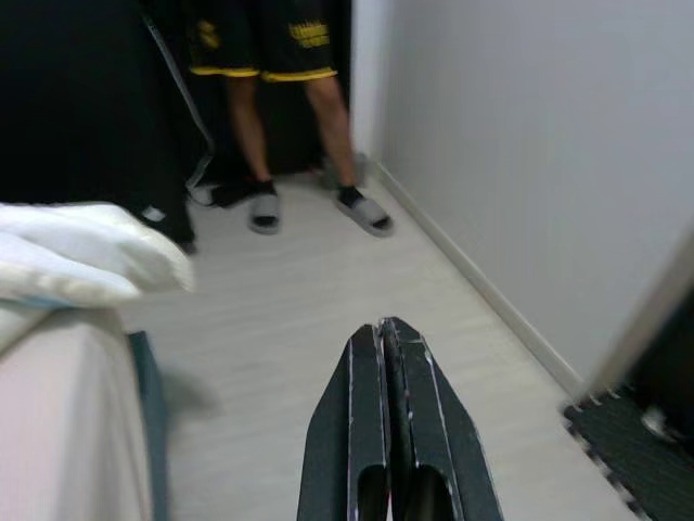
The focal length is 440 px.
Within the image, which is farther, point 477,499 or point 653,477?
point 653,477

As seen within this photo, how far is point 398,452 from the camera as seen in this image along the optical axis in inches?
2.95

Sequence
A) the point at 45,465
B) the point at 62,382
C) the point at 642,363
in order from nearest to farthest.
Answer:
1. the point at 45,465
2. the point at 62,382
3. the point at 642,363

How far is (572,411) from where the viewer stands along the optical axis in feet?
3.245

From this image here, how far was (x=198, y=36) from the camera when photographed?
1.178 meters

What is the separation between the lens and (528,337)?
112.3cm

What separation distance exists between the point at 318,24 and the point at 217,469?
3.621 feet

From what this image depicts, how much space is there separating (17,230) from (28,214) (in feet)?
0.094

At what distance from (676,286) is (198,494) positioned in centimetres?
98.2

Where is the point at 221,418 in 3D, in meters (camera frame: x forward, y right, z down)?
(0.982, -0.287, 0.352)

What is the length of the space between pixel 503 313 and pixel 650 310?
15.65 inches

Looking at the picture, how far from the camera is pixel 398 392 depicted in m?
0.082

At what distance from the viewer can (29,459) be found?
0.439 meters

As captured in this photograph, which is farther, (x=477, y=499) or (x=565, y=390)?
(x=565, y=390)

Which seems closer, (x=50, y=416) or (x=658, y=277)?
(x=50, y=416)

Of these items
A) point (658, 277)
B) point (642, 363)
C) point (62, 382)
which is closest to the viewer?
point (62, 382)

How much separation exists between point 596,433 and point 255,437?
73.2 centimetres

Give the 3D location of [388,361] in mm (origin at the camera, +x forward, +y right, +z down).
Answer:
(90, 8, 21)

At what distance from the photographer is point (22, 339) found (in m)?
0.552

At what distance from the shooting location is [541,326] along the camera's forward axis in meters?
1.080

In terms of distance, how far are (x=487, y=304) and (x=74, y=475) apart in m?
1.058

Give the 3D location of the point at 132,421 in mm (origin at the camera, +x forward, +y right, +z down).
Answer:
(610, -302, 224)

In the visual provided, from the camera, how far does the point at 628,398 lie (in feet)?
3.314
